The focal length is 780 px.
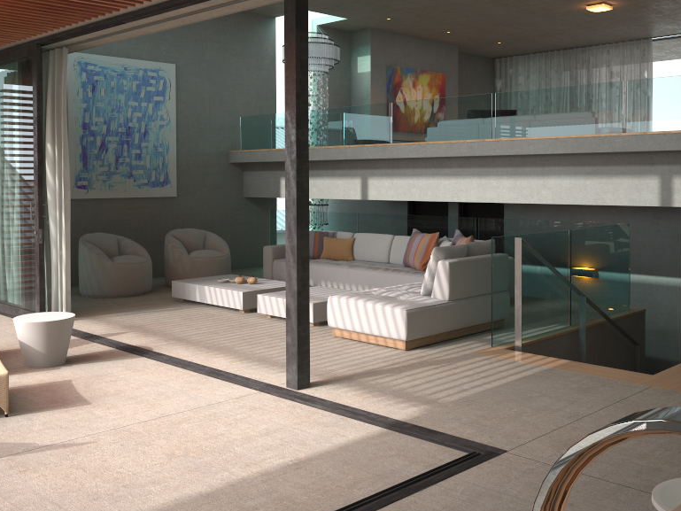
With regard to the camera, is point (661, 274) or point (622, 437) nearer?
point (622, 437)

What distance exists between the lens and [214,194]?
12745 millimetres

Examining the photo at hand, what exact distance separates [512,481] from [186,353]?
12.0 feet

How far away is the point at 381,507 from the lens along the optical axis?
366 cm

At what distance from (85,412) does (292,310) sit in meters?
1.51

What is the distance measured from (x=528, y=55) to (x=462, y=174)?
8.54 m

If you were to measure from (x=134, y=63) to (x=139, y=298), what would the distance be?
3.75 meters

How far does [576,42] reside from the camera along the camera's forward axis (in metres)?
15.7

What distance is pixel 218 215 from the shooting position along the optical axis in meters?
12.8

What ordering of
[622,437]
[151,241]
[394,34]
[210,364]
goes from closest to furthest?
[622,437] < [210,364] < [151,241] < [394,34]

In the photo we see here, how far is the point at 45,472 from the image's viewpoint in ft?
13.9

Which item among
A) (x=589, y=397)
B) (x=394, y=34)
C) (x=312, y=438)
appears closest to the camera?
(x=312, y=438)

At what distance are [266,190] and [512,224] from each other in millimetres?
4405

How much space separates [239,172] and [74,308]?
14.6ft

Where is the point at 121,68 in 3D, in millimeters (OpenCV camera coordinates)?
(-3199, -2736, 11413)

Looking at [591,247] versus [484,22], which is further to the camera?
[484,22]

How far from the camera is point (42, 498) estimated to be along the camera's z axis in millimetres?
3898

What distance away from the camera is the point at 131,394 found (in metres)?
5.69

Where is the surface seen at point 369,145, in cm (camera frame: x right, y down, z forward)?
(40, -150, 1057)

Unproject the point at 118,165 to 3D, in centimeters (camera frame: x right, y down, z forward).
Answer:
(-324, -133, 1150)

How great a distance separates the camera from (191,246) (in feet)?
37.0

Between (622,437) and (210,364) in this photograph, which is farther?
(210,364)

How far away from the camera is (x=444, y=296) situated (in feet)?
23.6
